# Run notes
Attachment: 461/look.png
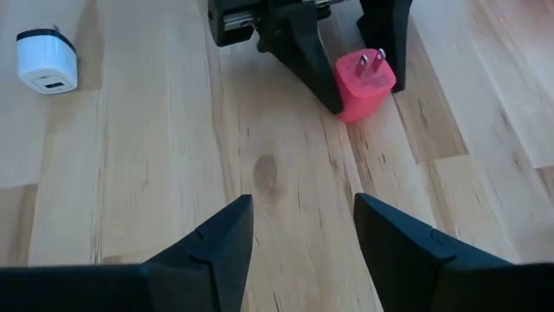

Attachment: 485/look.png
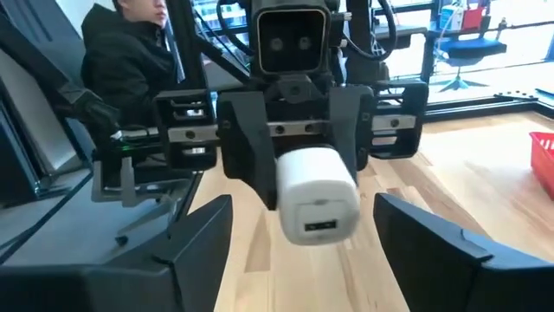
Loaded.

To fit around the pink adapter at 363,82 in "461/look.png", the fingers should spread 3.7 centimetres.
